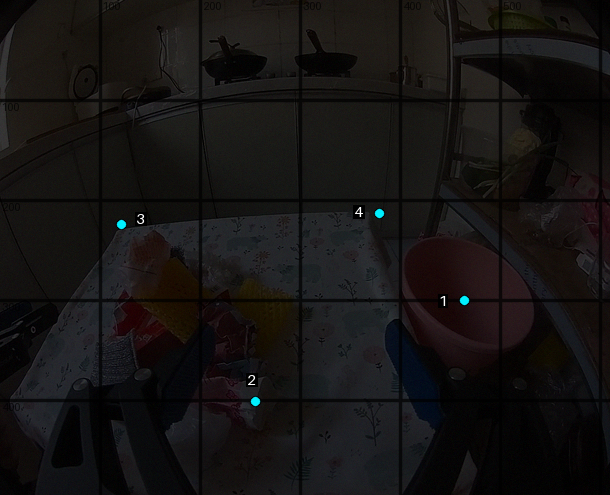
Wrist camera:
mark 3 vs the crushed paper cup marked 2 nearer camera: The crushed paper cup marked 2.
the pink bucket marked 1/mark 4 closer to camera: The pink bucket marked 1.
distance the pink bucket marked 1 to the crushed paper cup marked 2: 414 millimeters.
